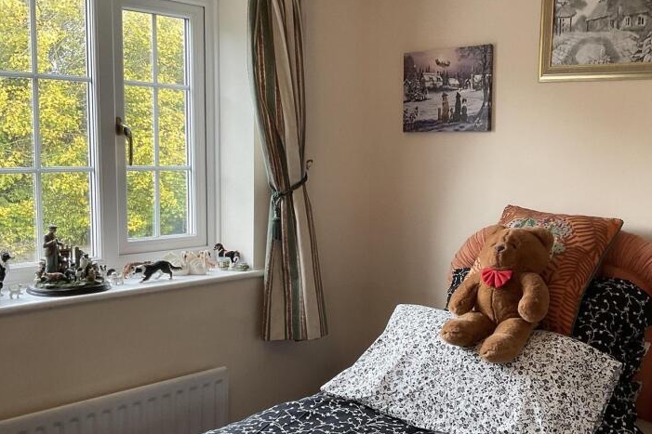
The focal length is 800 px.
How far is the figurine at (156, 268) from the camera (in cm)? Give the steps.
Opposite edges: (132, 272), (181, 266)
Physical span ≈ 16.4 cm
Span in the image = √((181 - 132)² + (272 - 266)²) = 49 px
Depth = focal length × physical span / span in the image = 800 × 16.4 / 49 = 267.8 cm
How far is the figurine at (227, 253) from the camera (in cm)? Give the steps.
Opposite edges: (213, 247), (239, 259)
Physical span ≈ 10.6 cm
Span in the image = √((239 - 213)² + (259 - 247)²) = 29 px
Depth = focal length × physical span / span in the image = 800 × 10.6 / 29 = 292.4 cm
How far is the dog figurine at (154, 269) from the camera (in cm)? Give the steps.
Opposite edges: (133, 272), (181, 266)
Physical span ≈ 15.8 cm
Span in the image = √((181 - 133)² + (272 - 266)²) = 48 px
Depth = focal length × physical span / span in the image = 800 × 15.8 / 48 = 263.3 cm
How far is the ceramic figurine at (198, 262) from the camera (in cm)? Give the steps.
Opposite edges: (180, 264), (215, 264)
Physical span ≈ 12.1 cm
Span in the image = 215 - 180 = 35 px
Depth = focal length × physical span / span in the image = 800 × 12.1 / 35 = 276.6 cm
